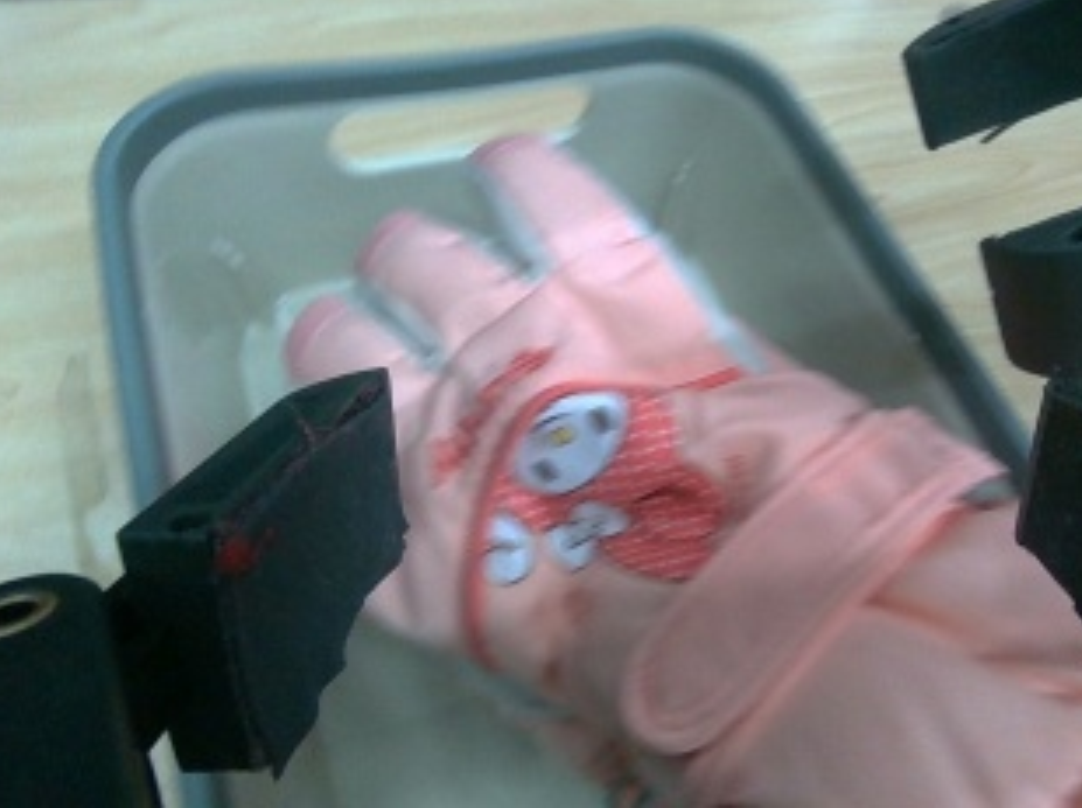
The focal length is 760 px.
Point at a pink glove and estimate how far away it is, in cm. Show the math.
Position in the image: (705, 554)
Endpoints: (589, 765), (855, 396)
Size in the image = sqrt((855 - 589)^2 + (765 - 396)^2) = 455 px
Actual size: about 8.6 cm
Depth = focal length * actual size / size in the image = 760 * 8.6 / 455 = 14.4 cm
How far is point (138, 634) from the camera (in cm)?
6.4
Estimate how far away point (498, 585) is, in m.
0.143
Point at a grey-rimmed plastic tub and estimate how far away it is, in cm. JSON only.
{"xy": [236, 204], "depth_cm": 22.2}
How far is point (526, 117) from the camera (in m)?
0.248
